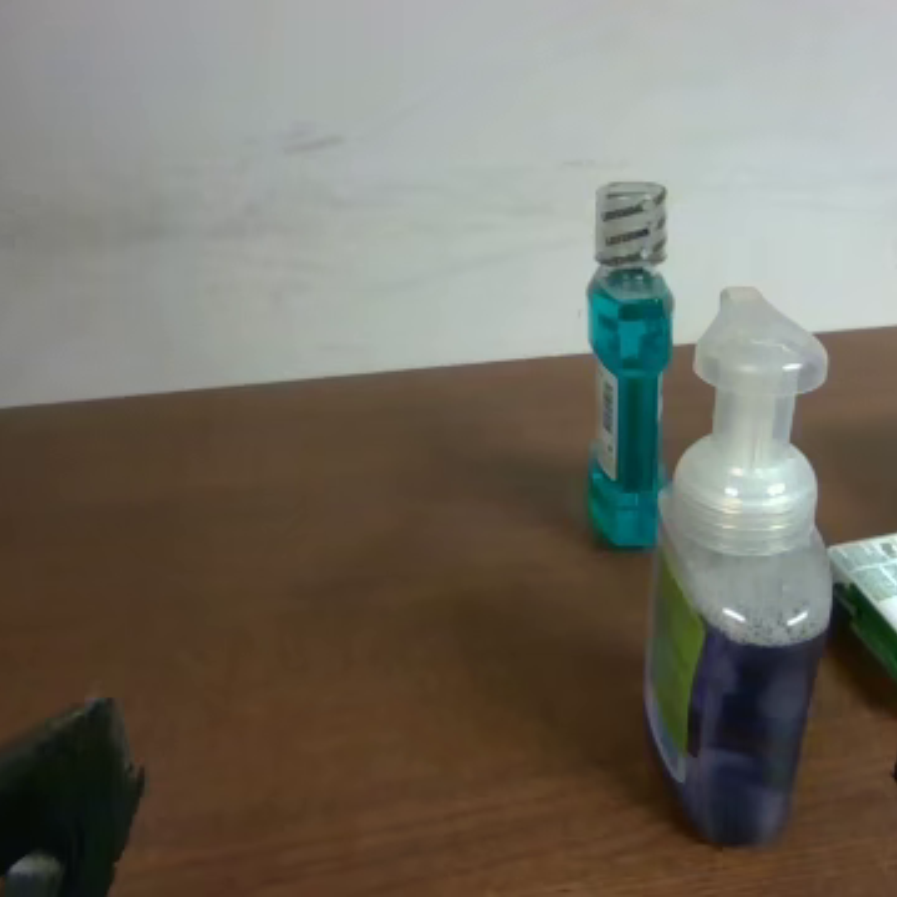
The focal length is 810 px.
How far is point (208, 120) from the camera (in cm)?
52.8
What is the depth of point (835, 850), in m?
0.269
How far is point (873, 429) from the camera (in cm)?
52.0
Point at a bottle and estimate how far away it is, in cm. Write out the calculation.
Location: (741, 589)
Opposite edges: (655, 559), (829, 575)
Size in pixels = sqrt((829 - 655)^2 + (575 - 559)^2) = 175 px
True size ≈ 5.2 cm
Distance from the camera = focal length * true size / size in pixels = 810 * 5.2 / 175 = 24.1 cm
